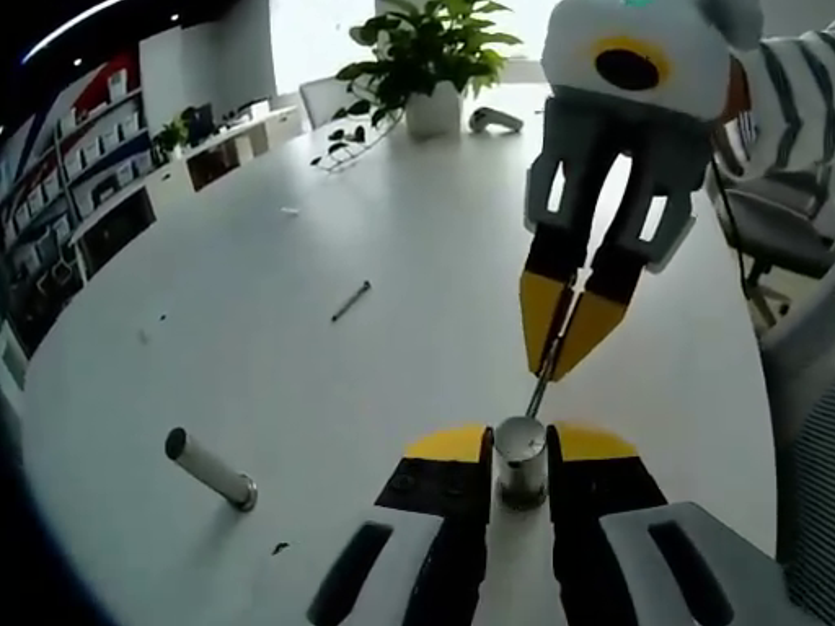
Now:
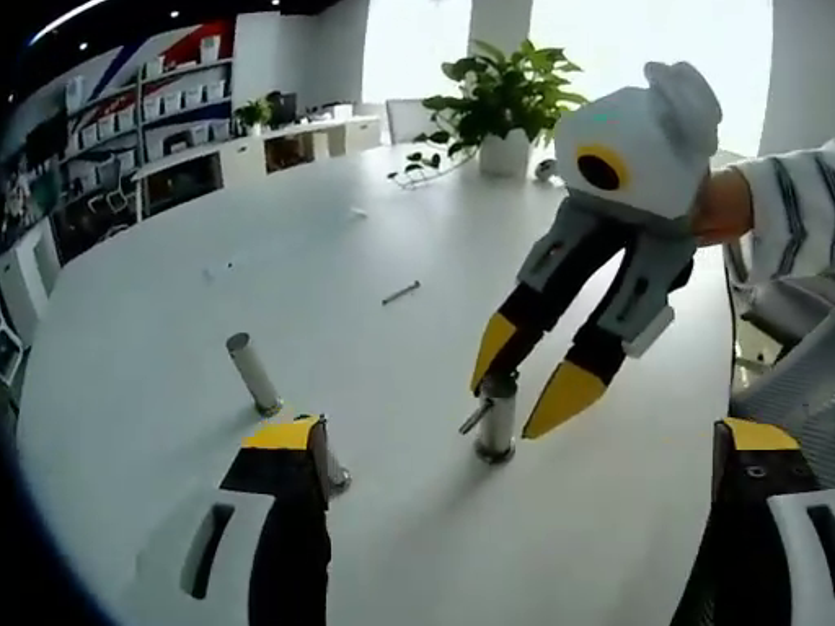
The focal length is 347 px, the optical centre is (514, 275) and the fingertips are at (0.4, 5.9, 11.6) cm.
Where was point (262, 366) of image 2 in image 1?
[215, 457]
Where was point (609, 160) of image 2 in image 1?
[643, 52]
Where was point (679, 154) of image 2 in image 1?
[729, 43]
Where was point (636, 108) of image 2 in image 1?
out of view
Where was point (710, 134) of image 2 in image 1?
[757, 14]
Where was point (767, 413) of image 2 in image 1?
[794, 362]
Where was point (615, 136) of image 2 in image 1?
[647, 24]
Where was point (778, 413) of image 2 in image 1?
[806, 362]
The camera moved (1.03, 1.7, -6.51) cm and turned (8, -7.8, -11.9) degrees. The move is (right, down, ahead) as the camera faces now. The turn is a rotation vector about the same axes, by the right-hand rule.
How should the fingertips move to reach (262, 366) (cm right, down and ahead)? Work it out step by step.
Same point in image 1: (215, 457)
Lens distortion: too large to triangulate
Depth by eye: about 19.1 cm
Right of the camera: about -17.8 cm
Down from the camera: about 6.4 cm
Offset = (right, down, depth) - fingertips = (-17.8, 6.4, 19.1) - (0.4, 5.9, 11.6) = (-18.2, 0.5, 7.5) cm
Between the fingers? no
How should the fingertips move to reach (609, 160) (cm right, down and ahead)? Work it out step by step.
Same point in image 1: (643, 52)
Lens distortion: too large to triangulate
Depth by eye: about 14.4 cm
Right of the camera: about 4.2 cm
Down from the camera: about -5.1 cm
Offset = (right, down, depth) - fingertips = (4.2, -5.1, 14.4) - (0.4, 5.9, 11.6) = (3.8, -11.0, 2.8) cm
Between the fingers? no
